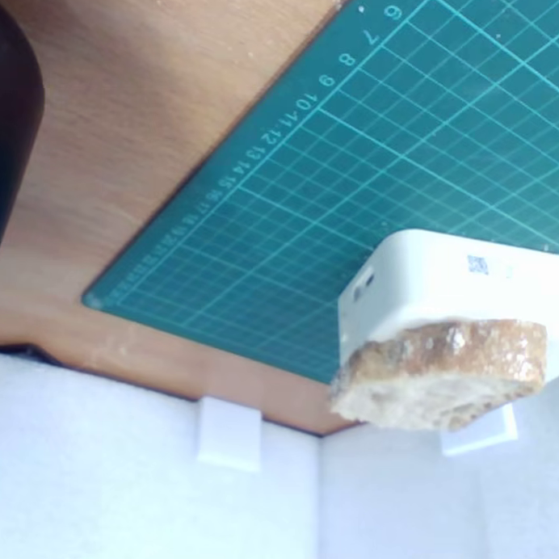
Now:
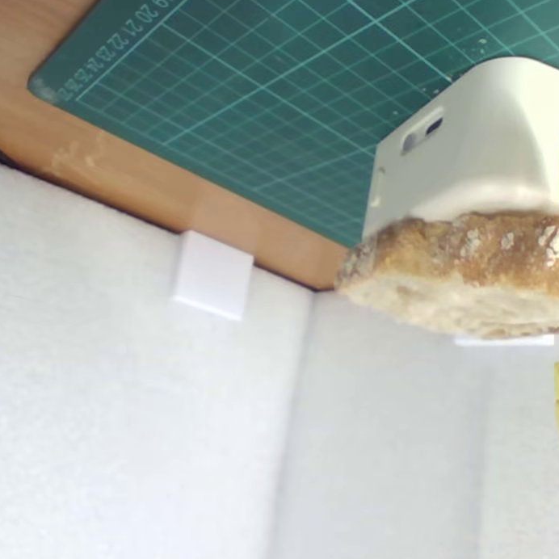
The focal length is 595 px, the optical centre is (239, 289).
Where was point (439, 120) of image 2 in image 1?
[372, 275]
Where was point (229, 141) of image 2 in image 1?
[230, 315]
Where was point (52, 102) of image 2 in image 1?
[99, 309]
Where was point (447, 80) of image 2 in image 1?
[370, 249]
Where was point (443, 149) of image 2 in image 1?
[379, 293]
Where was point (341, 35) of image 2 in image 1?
[296, 233]
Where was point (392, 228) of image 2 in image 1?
[358, 352]
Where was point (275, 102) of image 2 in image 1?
[260, 281]
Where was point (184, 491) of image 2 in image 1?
out of view
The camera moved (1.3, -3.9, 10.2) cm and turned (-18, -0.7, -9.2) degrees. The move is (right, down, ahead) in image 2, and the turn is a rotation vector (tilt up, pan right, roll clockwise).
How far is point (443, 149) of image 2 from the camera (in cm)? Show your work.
Same point in image 1: (379, 293)
Lens distortion: small
Corrected for the turn = (379, 293) rotated by (18, 0.7, 9.2) degrees = (406, 125)
Shift in x = 406 - 443 = -37 px
Pixels from centre = 406 - 239 = 167 px
Depth = (focal length * move right - pixels from centre * move ahead) / shift = (595 * 1.3 - 167 * 10.2) / (-37) = (773.5 - 1703.4) / (-37) = -929.9 / (-37) = 25.1 cm
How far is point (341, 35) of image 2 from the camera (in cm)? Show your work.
Same point in image 1: (296, 233)
Lens distortion: small
Corrected for the turn = (296, 233) rotated by (18, 0.7, 9.2) degrees = (333, 44)
Shift in y = 44 - 35 = 9 px, too small to triangulate
Depth by eye ≈ 24.4 cm
